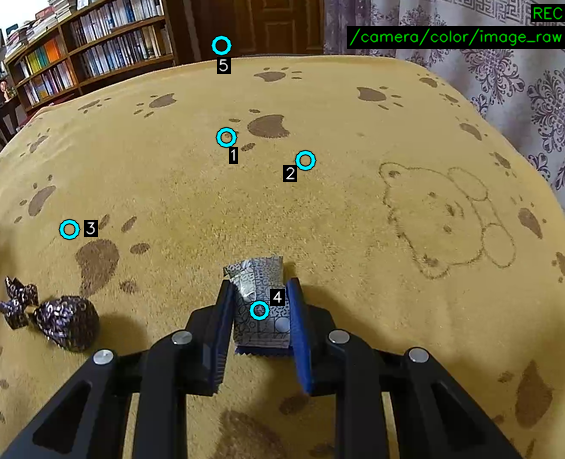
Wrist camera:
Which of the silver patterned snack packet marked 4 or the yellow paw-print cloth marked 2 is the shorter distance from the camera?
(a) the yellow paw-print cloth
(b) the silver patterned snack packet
b
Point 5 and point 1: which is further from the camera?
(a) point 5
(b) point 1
a
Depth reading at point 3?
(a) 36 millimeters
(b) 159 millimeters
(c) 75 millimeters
b
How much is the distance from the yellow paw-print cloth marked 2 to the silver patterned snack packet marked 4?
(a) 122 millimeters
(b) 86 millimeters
a
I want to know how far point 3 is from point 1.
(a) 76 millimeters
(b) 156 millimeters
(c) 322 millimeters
b
